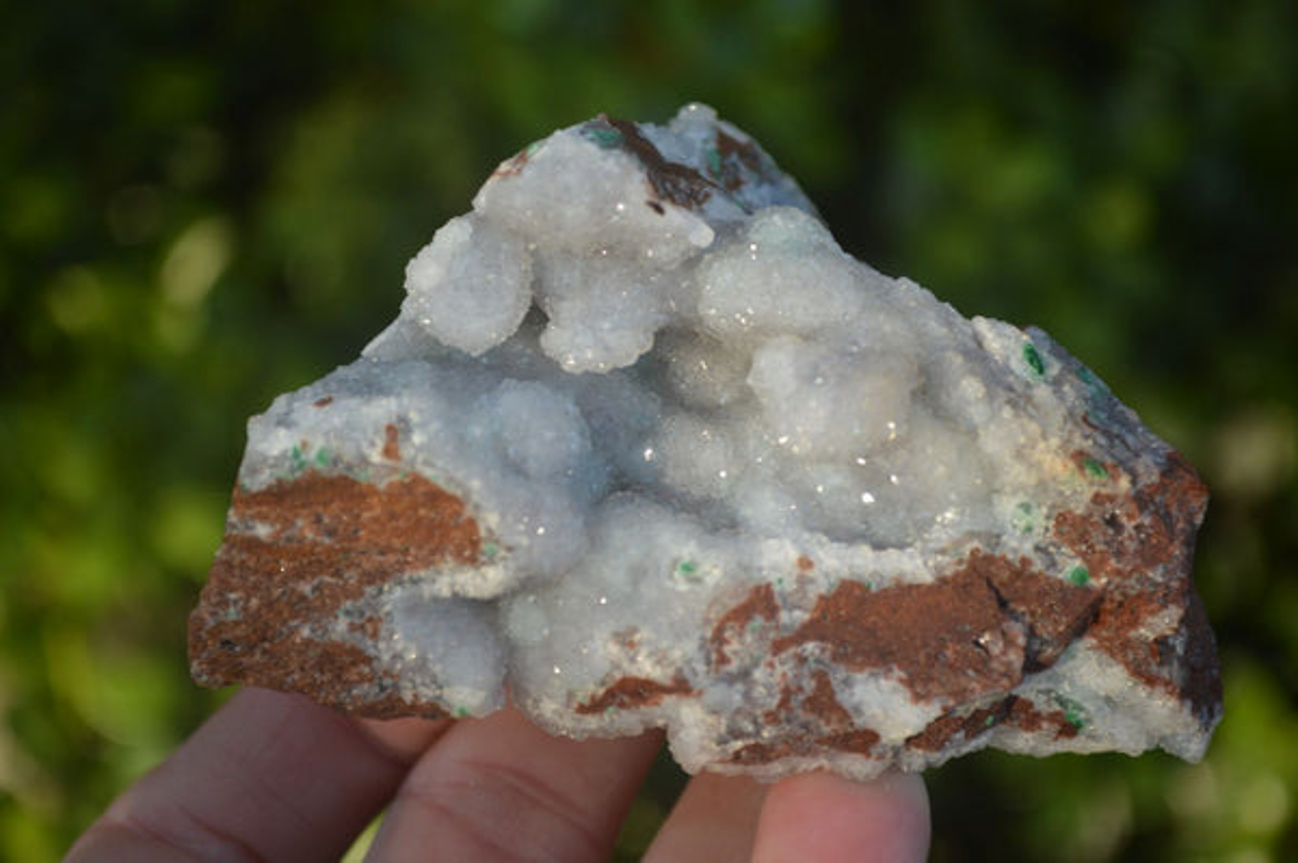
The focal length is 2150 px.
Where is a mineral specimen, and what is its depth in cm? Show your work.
Location: (710, 494)
Opposite edges: (252, 425), (1186, 563)
Apparent size = √((1186 - 252)² + (563 - 425)²) = 944 px
Physical size ≈ 9.8 cm
Distance = focal length × physical size / apparent size = 2150 × 9.8 / 944 = 22.3 cm
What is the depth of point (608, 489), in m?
0.227
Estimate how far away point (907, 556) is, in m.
0.221
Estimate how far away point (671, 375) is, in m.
0.234
